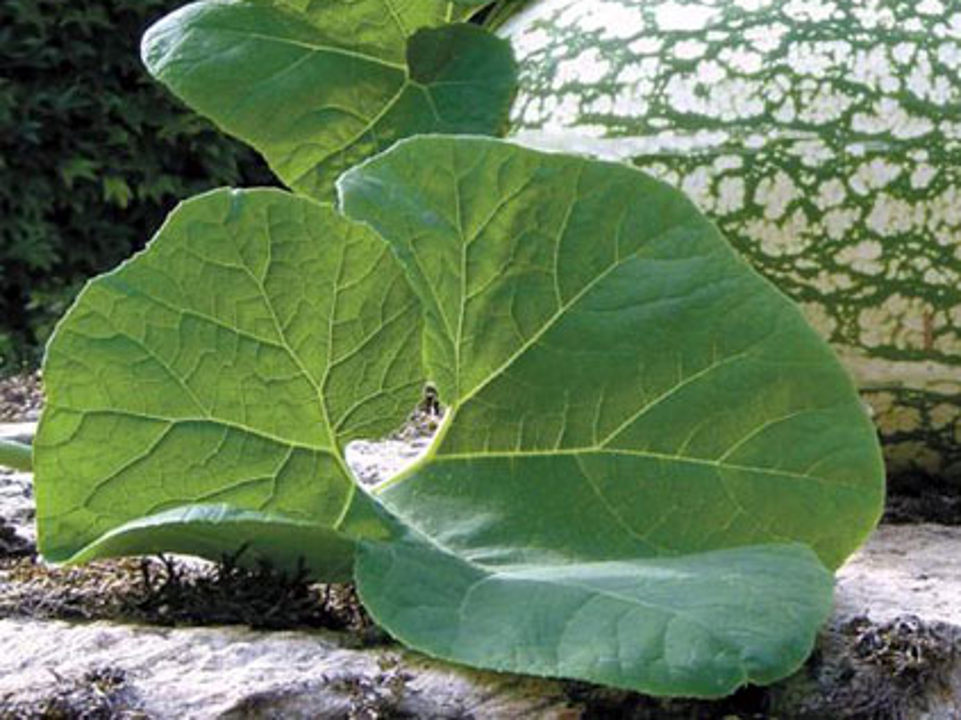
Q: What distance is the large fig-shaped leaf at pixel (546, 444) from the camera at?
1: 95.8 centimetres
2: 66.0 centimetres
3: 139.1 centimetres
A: 2
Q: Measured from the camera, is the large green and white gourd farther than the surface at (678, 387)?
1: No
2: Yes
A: 2
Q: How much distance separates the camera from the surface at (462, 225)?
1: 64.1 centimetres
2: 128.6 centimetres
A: 1
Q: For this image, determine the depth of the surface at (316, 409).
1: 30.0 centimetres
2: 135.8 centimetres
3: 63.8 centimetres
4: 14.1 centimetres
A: 3
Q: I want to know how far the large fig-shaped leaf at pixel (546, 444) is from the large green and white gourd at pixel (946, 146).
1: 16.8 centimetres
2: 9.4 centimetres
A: 1
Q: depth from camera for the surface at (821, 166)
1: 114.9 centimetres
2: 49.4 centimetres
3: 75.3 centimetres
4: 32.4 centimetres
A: 3
